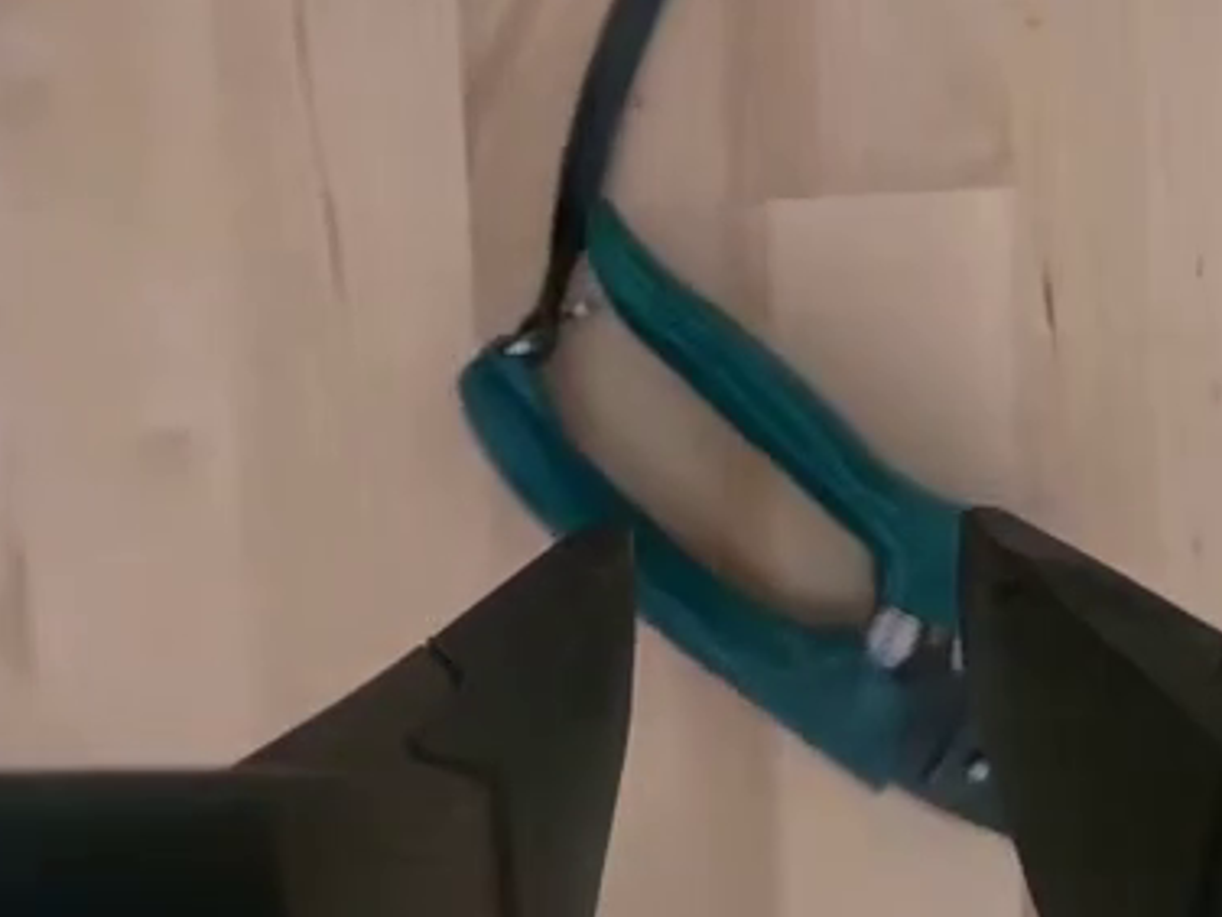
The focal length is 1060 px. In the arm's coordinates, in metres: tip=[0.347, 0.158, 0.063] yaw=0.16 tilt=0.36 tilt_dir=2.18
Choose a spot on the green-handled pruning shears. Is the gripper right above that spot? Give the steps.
Green-handled pruning shears: at (745, 417)
Spot straight below the gripper: (828, 474)
Error right in the picture ≈ -0.014 m
Error up in the picture ≈ 0.009 m
Picture right, in the arm's axes = (cos(yaw), sin(yaw)) = (cos(0.16), sin(0.16)) = (0.987, 0.159)
Picture up, in the arm's axes = (-sin(yaw), cos(yaw)) = (-0.159, 0.987)
Move = error right × picture right + error up × picture up = -0.014 × (0.987, 0.159) + 0.009 × (-0.159, 0.987) = (-0.015, 0.007) m
Goal = tip + move = (0.347, 0.158) + (-0.015, 0.007) = (0.332, 0.165) m
Distance to move = √((-0.015)² + 0.007²) = 0.017 m
Lined up (within 0.02 m)? 0.017 < 0.02, so yes
